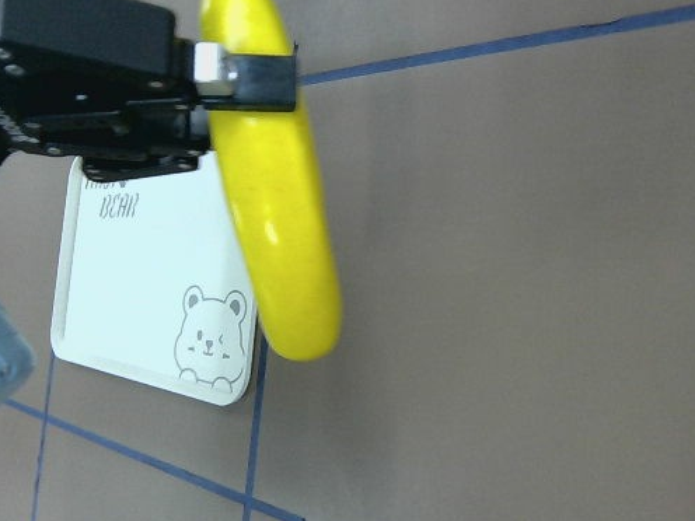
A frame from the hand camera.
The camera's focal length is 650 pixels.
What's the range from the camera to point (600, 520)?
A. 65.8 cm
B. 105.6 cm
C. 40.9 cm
C. 40.9 cm

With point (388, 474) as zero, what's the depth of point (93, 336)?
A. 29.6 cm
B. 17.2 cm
A. 29.6 cm

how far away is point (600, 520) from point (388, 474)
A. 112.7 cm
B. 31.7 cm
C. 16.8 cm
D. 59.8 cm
C. 16.8 cm

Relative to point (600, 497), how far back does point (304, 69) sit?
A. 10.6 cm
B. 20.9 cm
B. 20.9 cm

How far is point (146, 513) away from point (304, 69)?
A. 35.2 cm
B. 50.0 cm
B. 50.0 cm

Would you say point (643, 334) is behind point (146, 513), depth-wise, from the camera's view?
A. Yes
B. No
B. No

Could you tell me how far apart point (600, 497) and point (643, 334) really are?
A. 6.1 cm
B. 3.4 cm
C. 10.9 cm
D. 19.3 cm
C. 10.9 cm

